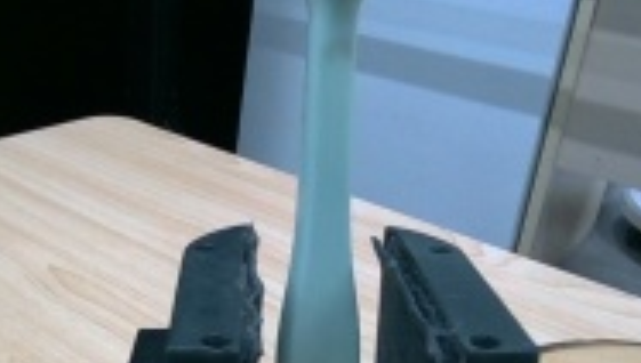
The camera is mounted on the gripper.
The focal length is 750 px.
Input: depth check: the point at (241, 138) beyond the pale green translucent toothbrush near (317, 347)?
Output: Yep
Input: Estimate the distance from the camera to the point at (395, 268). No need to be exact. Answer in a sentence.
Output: It's about 96 millimeters away.
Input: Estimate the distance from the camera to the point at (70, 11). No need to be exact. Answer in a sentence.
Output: It's roughly 1501 millimeters from the lens.
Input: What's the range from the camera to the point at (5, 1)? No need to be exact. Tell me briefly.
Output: Somewhere near 1391 millimeters.
